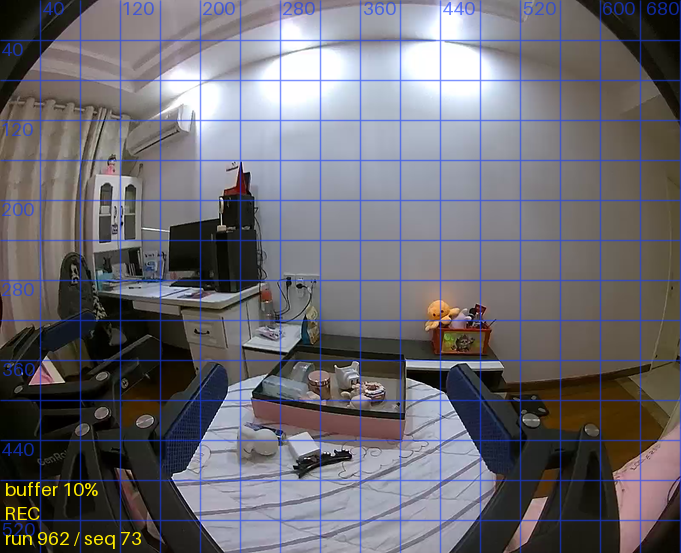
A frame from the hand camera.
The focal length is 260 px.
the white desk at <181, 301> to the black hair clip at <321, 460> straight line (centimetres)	127
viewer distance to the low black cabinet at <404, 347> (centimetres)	146
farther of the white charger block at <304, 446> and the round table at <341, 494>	white charger block
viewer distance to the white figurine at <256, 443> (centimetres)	33
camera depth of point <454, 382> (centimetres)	10
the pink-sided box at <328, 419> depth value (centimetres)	40
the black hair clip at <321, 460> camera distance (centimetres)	33
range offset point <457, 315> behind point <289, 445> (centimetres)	96
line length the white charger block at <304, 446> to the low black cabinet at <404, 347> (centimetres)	120
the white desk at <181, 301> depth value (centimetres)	127
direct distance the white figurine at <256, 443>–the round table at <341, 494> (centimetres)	15
